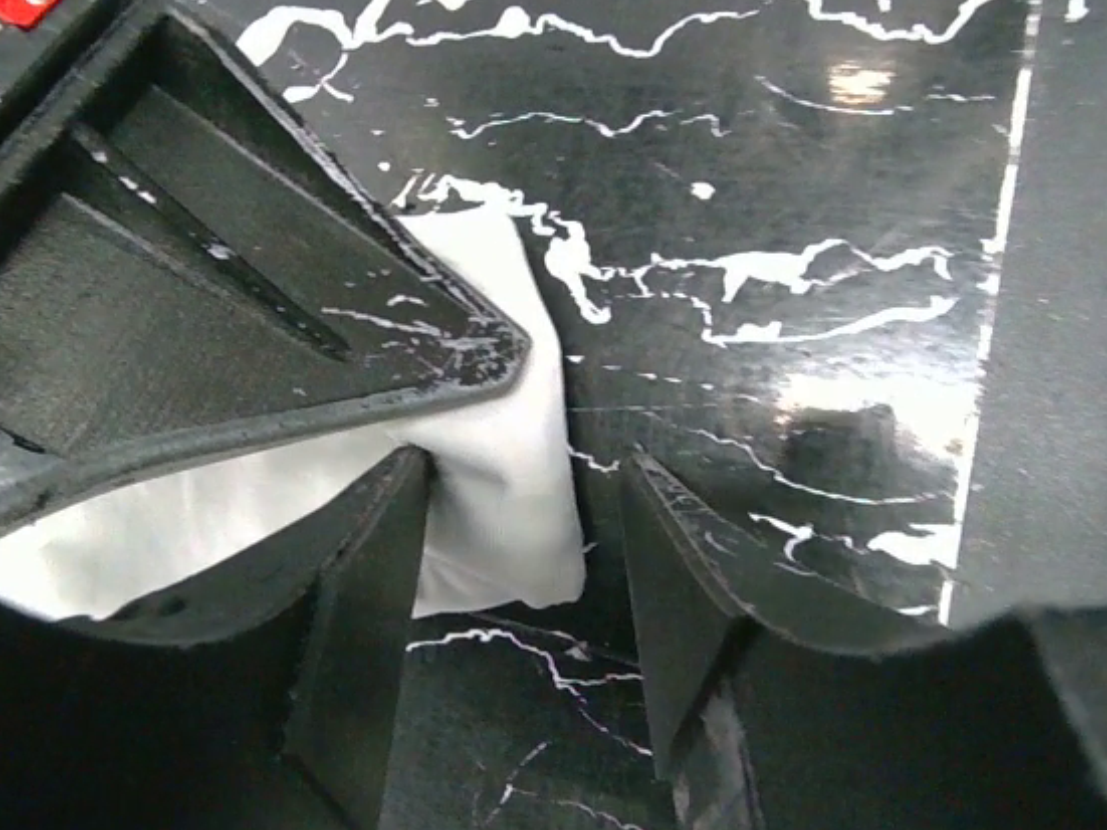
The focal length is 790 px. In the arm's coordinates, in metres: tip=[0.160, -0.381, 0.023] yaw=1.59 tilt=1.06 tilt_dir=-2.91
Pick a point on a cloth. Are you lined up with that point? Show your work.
Cloth: at (503, 535)
Going straight down, the gripper lands at: (521, 474)
Error right in the picture ≈ -0.004 m
Error up in the picture ≈ -0.012 m
Picture right, in the arm's axes = (cos(yaw), sin(yaw)) = (cos(1.59), sin(1.59)) = (-0.019, 1.000)
Picture up, in the arm's axes = (-sin(yaw), cos(yaw)) = (-1.000, -0.019)
Move = error right * picture right + error up * picture up = -0.004 * (-0.019, 1.000) + (-0.012) * (-1.000, -0.019) = (0.012, -0.004) m
Target = tip + move = (0.160, -0.381) + (0.012, -0.004) = (0.172, -0.385) m
Length of the move = sqrt(0.012^2 + (-0.004)^2) = 0.013 m
Lined up (within 0.02 m)? 0.013 < 0.02, so yes
